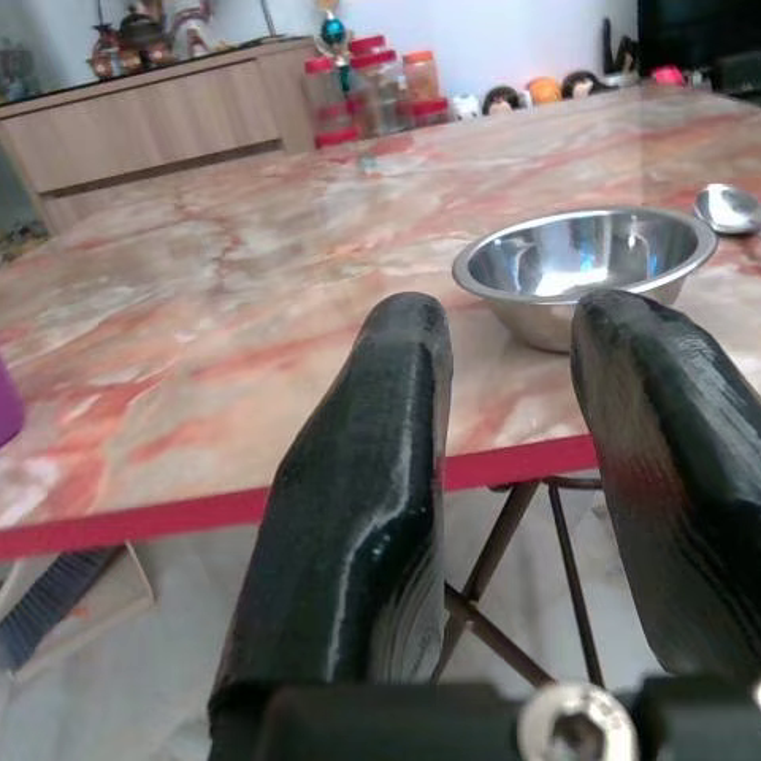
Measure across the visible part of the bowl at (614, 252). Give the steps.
Actual size ≈ 11.0 cm
Edge pixels: (492, 311), (691, 216)
Size in pixels = √((691 - 492)² + (311 - 216)²) = 221 px
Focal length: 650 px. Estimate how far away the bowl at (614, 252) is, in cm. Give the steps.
Distance = focal length × actual size / size in pixels = 650 × 11.0 / 221 = 32.4 cm
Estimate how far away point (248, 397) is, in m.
0.35
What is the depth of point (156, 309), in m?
0.52
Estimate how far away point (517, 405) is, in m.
0.29
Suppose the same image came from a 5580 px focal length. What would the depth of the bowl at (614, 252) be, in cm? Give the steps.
Distance = focal length × actual size / size in pixels = 5580 × 11.0 / 221 = 277.7 cm
